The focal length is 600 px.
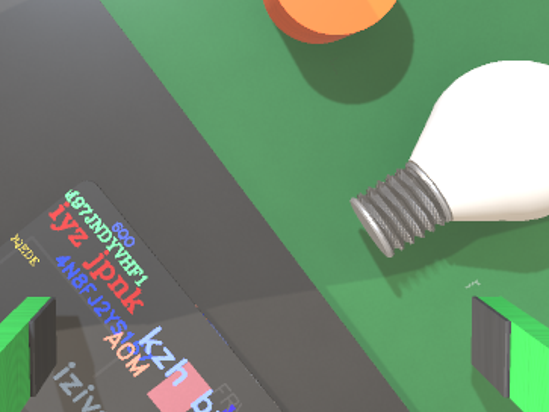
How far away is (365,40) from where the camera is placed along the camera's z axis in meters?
0.158

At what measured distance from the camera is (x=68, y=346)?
162 millimetres

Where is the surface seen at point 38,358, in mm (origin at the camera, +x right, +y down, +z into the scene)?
(-53, 34, 135)

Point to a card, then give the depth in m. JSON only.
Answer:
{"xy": [120, 355], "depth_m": 0.164}

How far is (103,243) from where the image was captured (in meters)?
0.158

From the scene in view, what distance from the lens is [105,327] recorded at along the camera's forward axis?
163 mm

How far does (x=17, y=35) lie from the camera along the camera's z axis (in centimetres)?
14.7

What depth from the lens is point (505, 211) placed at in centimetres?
13.9

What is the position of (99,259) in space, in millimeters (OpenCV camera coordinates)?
(-47, 14, 159)

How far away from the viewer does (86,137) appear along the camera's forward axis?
0.153 metres

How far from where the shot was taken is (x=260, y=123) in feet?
0.521

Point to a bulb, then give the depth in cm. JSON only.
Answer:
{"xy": [490, 155], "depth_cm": 13.2}
